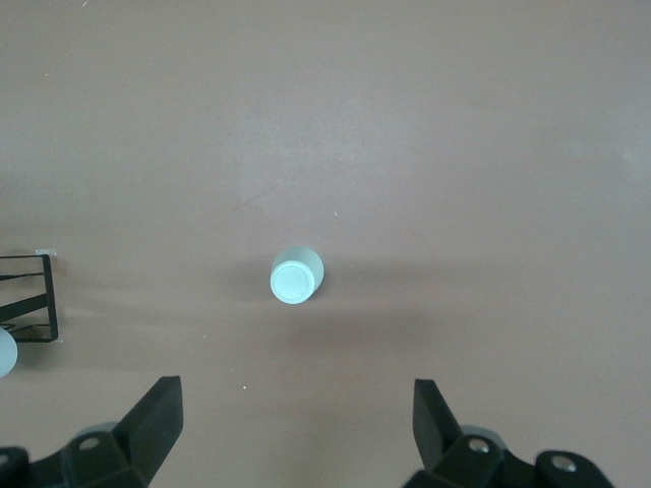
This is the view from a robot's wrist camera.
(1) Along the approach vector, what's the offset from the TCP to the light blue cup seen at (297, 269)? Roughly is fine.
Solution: 0.33 m.
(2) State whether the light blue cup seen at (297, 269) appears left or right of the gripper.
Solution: Left.
